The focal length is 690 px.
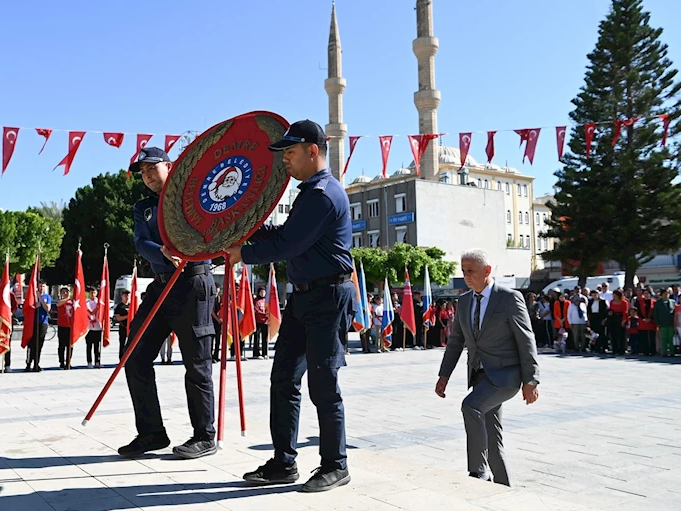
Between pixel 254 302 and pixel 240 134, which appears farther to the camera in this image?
pixel 254 302

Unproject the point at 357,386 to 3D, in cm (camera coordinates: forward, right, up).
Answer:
(1133, 28, -215)

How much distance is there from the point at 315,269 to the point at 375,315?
16.9 metres

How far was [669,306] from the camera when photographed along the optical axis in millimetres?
18241

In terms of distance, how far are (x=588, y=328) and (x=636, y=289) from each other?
5.71ft

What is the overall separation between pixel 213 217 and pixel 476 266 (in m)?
1.77

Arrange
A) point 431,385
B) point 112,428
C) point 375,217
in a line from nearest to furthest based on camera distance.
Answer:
point 112,428 → point 431,385 → point 375,217

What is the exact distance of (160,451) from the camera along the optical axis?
4922mm

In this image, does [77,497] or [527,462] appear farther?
[527,462]

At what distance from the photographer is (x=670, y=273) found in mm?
53225

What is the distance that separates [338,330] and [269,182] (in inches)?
40.3

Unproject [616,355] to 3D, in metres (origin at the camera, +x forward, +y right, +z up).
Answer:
(18.86, 7.51, -2.72)

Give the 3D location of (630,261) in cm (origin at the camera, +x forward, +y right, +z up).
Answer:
(3866, 1615, -33)

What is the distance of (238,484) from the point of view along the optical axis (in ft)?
13.0

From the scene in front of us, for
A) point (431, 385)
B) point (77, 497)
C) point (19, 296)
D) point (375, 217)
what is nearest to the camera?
point (77, 497)

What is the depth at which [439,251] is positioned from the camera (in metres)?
49.9

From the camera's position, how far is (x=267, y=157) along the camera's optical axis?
4.38 metres

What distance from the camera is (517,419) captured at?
7.93 meters

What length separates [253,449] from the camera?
4990 mm

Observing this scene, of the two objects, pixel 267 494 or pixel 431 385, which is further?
pixel 431 385

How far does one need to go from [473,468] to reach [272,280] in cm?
1406

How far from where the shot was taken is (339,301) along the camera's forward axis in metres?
3.98

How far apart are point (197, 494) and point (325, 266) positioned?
1443 millimetres
